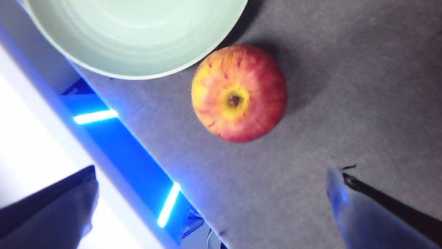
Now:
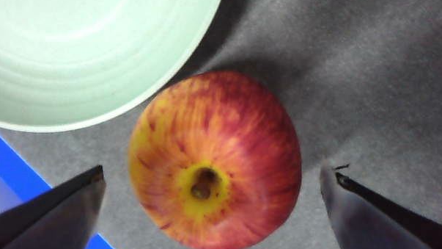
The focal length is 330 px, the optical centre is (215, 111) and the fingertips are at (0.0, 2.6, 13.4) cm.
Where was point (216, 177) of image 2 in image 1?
[240, 98]
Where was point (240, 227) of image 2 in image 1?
[253, 121]
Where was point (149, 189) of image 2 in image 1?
[206, 100]
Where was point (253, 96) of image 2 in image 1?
[262, 53]
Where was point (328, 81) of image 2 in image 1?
[306, 57]
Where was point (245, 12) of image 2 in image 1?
[258, 14]
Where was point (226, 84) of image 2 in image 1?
[248, 47]
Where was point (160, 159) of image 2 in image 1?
[214, 82]
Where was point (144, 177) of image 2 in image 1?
[203, 93]
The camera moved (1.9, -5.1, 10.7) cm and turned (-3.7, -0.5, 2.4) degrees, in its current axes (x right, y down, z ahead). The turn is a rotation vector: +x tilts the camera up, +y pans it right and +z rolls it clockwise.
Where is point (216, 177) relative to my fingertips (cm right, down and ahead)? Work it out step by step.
Same point in image 1: (240, 98)
Lens distortion: small
With the camera's turn undone = (240, 98) rotated by (3.7, 0.5, -2.4) degrees = (242, 75)
Parallax in y = 75 − 177 = -102 px
Pixels from centre = 75 − 111 = -36 px
Depth = (focal length × move down − pixels from centre × move ahead) ÷ parallax = (330 × (-5.1) − (-36) × 10.7) ÷ (-102) = (-1683 − (-385.2)) ÷ (-102) = -1297.8 ÷ (-102) = 12.7 cm
Right of the camera = (x − centre x) × depth ÷ focal length = (216 − 215) × 12.7 ÷ 330 = 0.0 cm
Down from the camera = (y − centre y) × depth ÷ focal length = (177 − 111) × 12.7 ÷ 330 = 2.5 cm
From the fingertips = (right, down, depth) − fingertips = (0.0, 2.5, 12.7) − (0.0, 2.6, 13.4) = (0.0, -0.1, -0.7) cm
Between the fingers? yes
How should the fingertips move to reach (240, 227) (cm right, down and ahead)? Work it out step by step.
Same point in image 1: (253, 121)
Lens distortion: small
With the camera's turn undone = (253, 121) rotated by (3.7, 0.5, -2.4) degrees = (256, 98)
Parallax in y = 98 − 227 = -129 px
Pixels from centre = 98 − 111 = -13 px
Depth = (focal length × move down − pixels from centre × move ahead) ÷ parallax = (330 × (-5.1) − (-13) × 10.7) ÷ (-129) = (-1683 − (-139.1)) ÷ (-129) = -1543.9 ÷ (-129) = 12.0 cm
Right of the camera = (x − centre x) × depth ÷ focal length = (240 − 215) × 12.0 ÷ 330 = 0.9 cm
Down from the camera = (y − centre y) × depth ÷ focal length = (227 − 111) × 12.0 ÷ 330 = 4.2 cm
From the fingertips = (right, down, depth) − fingertips = (0.9, 4.2, 12.0) − (0.0, 2.6, 13.4) = (0.9, 1.6, -1.4) cm
Between the fingers? yes
